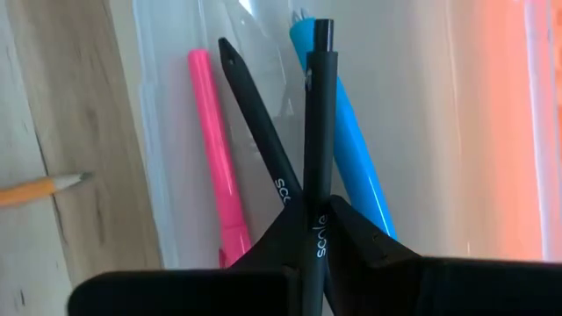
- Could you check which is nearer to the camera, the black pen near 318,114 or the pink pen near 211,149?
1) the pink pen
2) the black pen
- 2
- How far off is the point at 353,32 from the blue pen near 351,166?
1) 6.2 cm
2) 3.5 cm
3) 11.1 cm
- 1
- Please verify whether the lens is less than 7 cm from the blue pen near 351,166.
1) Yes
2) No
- 2
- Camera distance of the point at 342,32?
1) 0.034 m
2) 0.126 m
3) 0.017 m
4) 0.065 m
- 2
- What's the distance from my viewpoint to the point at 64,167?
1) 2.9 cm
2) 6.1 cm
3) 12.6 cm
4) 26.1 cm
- 3
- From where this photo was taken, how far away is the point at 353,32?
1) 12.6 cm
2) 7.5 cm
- 1
